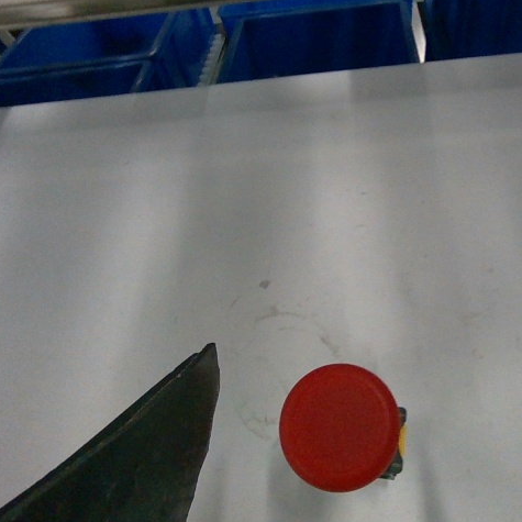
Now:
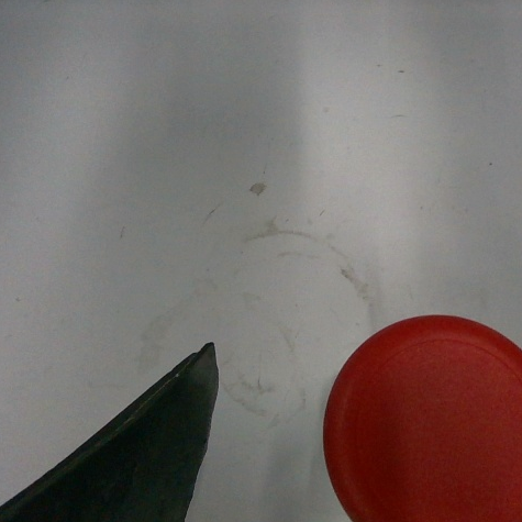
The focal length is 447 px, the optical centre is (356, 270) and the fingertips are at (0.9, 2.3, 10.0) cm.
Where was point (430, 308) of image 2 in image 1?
[382, 362]
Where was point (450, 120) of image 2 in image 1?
[397, 226]
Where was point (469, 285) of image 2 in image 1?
[409, 344]
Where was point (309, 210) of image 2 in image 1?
[299, 297]
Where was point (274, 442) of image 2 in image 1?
[275, 457]
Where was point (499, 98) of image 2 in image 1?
[433, 207]
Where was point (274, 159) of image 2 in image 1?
[275, 263]
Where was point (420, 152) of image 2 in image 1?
[376, 250]
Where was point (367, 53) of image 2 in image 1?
[339, 181]
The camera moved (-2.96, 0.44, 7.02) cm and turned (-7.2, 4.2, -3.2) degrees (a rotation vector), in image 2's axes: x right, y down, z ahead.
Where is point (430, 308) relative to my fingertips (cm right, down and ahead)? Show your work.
Match in image 1: (382, 362)
Lens distortion: small
Corrected for the turn = (382, 362) rotated by (7.2, -4.2, 3.2) degrees = (345, 305)
Shift in x = 345 - 430 = -85 px
Pixels from centre = 345 - 356 = -11 px
Depth = (focal length * move right - pixels from centre * move ahead) / shift = (447 * (-2.96) - (-11) * 7.02) / (-85) = (-1323.12 - (-77.22)) / (-85) = -1245.9 / (-85) = 14.7 cm
Right of the camera = (x - centre x) * depth / focal length = (430 - 356) * 14.7 / 447 = 2.4 cm
Down from the camera = (y - centre y) * depth / focal length = (308 - 270) * 14.7 / 447 = 1.2 cm
From the fingertips = (right, down, depth) - fingertips = (2.4, 1.2, 14.7) - (0.9, 2.3, 10.0) = (1.5, -1.1, 4.7) cm
Between the fingers? no
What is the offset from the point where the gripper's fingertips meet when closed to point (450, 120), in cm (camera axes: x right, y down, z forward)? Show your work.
Match in image 1: (397, 226)
Lens distortion: small
Corrected for the turn = (397, 226) rotated by (7.2, -4.2, 3.2) degrees = (369, 170)
Shift in x = 369 - 450 = -81 px
Pixels from centre = 369 - 356 = 13 px
Depth = (focal length * move right - pixels from centre * move ahead) / shift = (447 * (-2.96) - 13 * 7.02) / (-81) = (-1323.12 - 91.26) / (-81) = -1414.38 / (-81) = 17.5 cm
Right of the camera = (x - centre x) * depth / focal length = (450 - 356) * 17.5 / 447 = 3.7 cm
Down from the camera = (y - centre y) * depth / focal length = (120 - 270) * 17.5 / 447 = -5.9 cm
From the fingertips = (right, down, depth) - fingertips = (3.7, -5.9, 17.5) - (0.9, 2.3, 10.0) = (2.8, -8.2, 7.5) cm
Between the fingers? no
